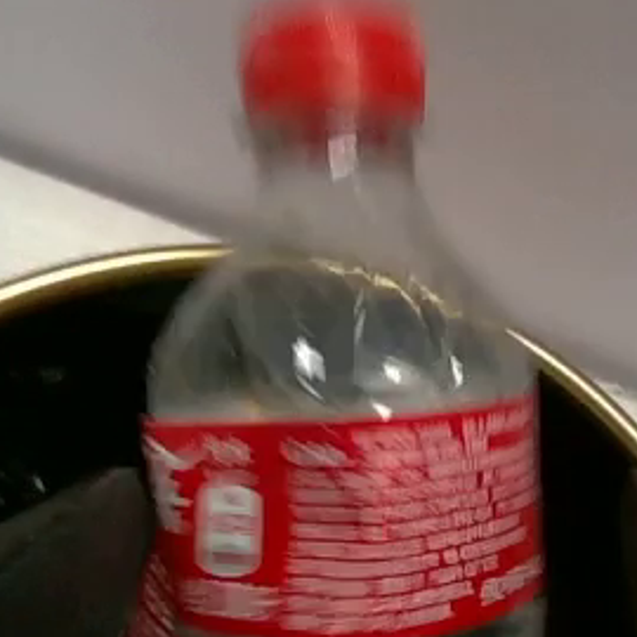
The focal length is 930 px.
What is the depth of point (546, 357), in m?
0.214
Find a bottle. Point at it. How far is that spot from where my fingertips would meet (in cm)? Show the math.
Where the fingertips would meet: pixel (381, 492), depth ≈ 14.9 cm
Bottle: pixel (338, 440), depth ≈ 13.6 cm
Forward = object depth - fingertip depth = 13.6 - 14.9 = -1.3 cm
Right of the fingertips ≈ -0.6 cm
Down from the fingertips ≈ -0.9 cm
Straight-line distance = √(forward² + right² + down²) = √((-1.3)² + (-0.6)² + (-0.9)²) = 1.7 cm
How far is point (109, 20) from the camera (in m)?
0.377
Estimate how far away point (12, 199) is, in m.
0.461
